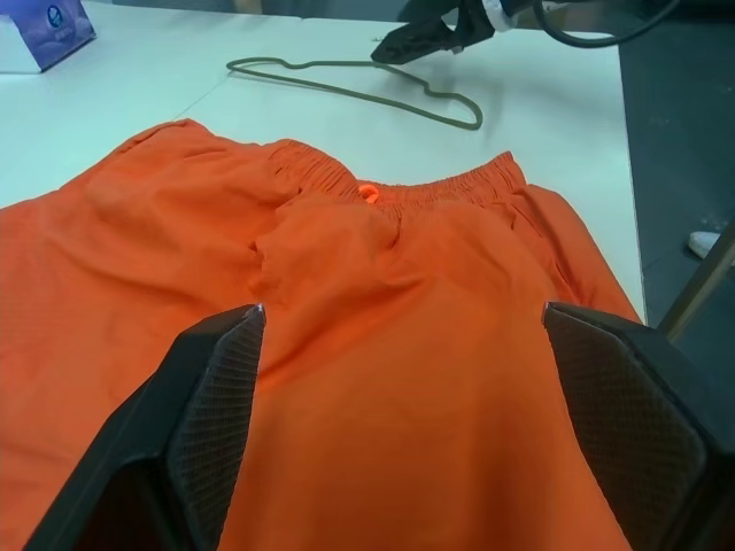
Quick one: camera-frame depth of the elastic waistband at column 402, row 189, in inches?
The elastic waistband at column 402, row 189 sits about 12.0 inches away.
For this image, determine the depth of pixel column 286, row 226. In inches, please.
Close to 9.2 inches.
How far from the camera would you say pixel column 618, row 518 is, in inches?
2.9 inches from the camera.
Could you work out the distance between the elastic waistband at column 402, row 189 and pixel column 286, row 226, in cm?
Estimated: 10.0 centimetres.
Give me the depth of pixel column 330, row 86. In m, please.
0.454 metres, roughly.
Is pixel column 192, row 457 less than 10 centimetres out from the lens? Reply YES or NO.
YES.
